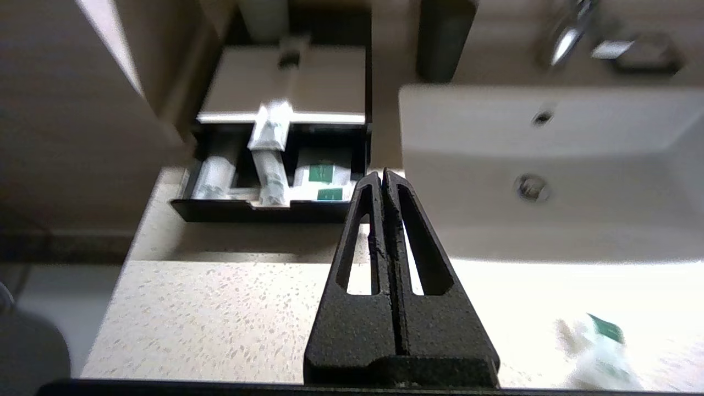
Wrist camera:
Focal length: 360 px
Tell me the distance from the camera to the pale top panel located at (325,82). [m] No need to be exact.
=> 0.45
Tell me the distance from the camera to the long slim packet located at (269,126). [m] No need to be exact.
=> 0.39
Tell me the distance from the camera to point (199,121). [m] No need to be exact.
=> 0.41
Tell me the distance from the camera to point (200,264). [m] No need to be exact.
=> 0.39
Tell me the distance from the camera to point (293,95). [m] No need to be exact.
=> 0.43
